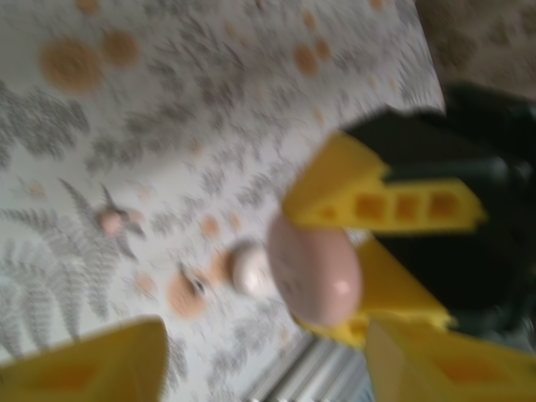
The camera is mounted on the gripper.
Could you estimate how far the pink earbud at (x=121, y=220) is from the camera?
I'd estimate 259 millimetres.
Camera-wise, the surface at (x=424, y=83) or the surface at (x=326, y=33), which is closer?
The surface at (x=326, y=33) is closest.
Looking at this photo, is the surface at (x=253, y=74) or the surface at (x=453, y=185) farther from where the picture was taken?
The surface at (x=253, y=74) is the farther one.
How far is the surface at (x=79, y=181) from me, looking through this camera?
Looks like 254 millimetres.
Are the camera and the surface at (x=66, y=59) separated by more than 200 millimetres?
Yes
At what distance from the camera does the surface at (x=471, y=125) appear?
Roughly 141 millimetres from the viewpoint.
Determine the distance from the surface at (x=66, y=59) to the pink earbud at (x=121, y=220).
Somewhere around 122 millimetres.
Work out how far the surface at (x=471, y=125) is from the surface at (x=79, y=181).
~240 millimetres
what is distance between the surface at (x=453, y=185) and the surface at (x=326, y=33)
It's about 401 millimetres.
